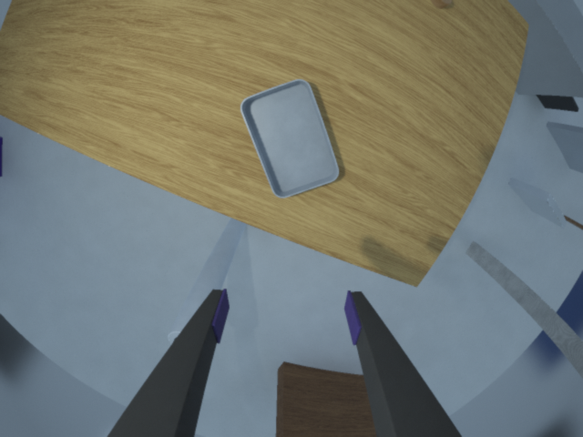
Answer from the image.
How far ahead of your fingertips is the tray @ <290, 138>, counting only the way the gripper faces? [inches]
The tray: 10.8 in.
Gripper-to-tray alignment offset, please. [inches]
Move 0.1 in to the right and 2.6 in up.
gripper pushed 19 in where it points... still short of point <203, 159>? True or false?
False
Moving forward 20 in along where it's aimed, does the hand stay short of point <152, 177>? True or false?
False
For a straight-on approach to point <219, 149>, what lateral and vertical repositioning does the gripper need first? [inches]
Needs 4.4 in to the left and 2.1 in up to point at point <219, 149>.
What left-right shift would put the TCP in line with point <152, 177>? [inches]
That's 9.6 in to the left.
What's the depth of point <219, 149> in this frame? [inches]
14.5 in or so.
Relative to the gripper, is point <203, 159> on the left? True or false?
True
